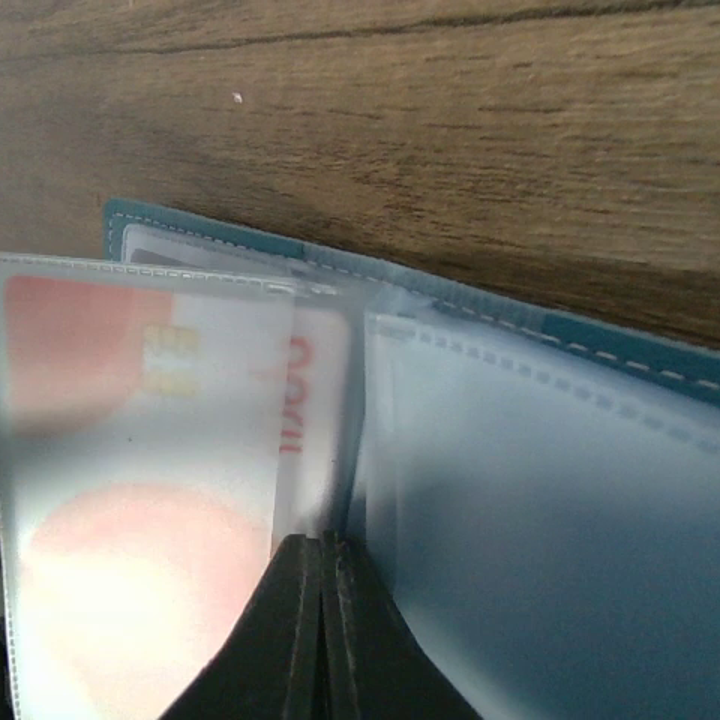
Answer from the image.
Estimate the camera's range to the white credit card at (309, 506). No need to be exact.
=> 0.09 m
vertical gripper-frame offset to the white credit card at (309, 506)? No need to be exact.
=> up by 0.01 m
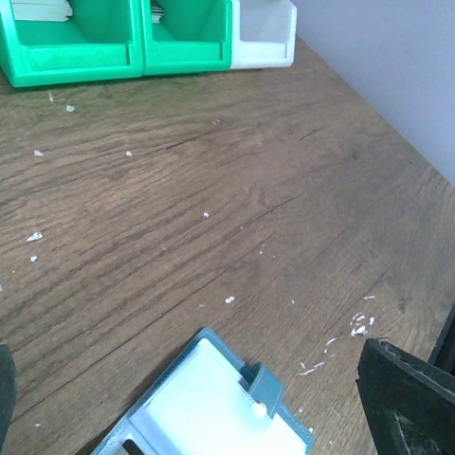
Estimate the camera's range to the wallet. No need to be exact.
=> 0.22 m
vertical gripper-frame offset to the wallet? No need to be exact.
=> down by 0.11 m
